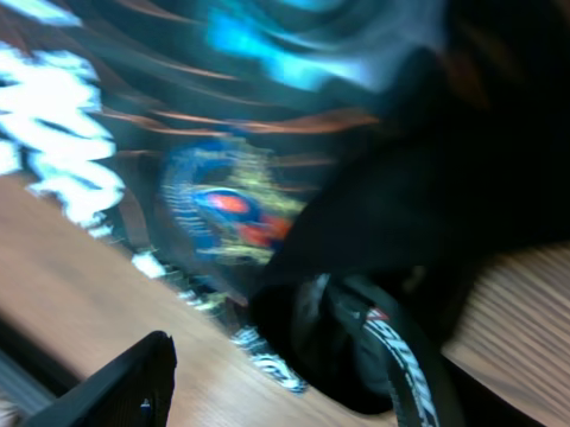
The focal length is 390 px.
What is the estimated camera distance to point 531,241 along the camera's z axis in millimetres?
96

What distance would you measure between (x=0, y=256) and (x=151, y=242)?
12.5cm

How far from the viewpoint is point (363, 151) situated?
10.3cm

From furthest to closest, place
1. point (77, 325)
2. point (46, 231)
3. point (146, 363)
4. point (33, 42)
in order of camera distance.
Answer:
point (77, 325) > point (46, 231) > point (33, 42) > point (146, 363)

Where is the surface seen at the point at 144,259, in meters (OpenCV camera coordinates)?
(-0.059, 0.019, 0.162)

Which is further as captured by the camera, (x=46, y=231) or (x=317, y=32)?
(x=46, y=231)

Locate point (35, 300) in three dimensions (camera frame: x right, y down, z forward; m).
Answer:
(-0.147, 0.051, 0.224)

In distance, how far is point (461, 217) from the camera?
0.100 m

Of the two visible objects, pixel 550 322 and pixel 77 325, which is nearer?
pixel 550 322

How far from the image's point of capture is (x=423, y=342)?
0.085 meters

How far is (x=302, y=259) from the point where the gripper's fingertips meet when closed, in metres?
0.035

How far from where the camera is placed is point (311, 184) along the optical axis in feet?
0.372

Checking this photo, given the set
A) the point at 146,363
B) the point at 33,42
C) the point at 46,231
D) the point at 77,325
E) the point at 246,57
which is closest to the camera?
the point at 146,363

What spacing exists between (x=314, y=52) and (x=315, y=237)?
0.053m

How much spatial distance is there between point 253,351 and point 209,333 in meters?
0.022

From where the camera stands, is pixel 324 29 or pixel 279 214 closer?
pixel 324 29

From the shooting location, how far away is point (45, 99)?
0.142m

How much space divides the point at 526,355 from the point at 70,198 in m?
0.177

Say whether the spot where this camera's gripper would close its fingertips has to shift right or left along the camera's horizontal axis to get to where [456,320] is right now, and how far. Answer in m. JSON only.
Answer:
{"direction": "right", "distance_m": 0.053}

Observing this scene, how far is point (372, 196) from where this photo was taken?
4.17 inches

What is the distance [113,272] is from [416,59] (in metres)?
0.153

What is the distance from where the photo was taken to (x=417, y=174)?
0.099 m

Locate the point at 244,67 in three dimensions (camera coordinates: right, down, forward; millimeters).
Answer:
(-11, -40, 106)

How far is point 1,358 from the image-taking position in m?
0.248

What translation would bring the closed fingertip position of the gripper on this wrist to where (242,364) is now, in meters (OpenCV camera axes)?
(-0.017, 0.032, 0.073)

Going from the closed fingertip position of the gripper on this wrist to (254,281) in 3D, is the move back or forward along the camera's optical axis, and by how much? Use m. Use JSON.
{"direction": "forward", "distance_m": 0.043}

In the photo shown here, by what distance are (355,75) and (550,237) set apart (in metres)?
0.062
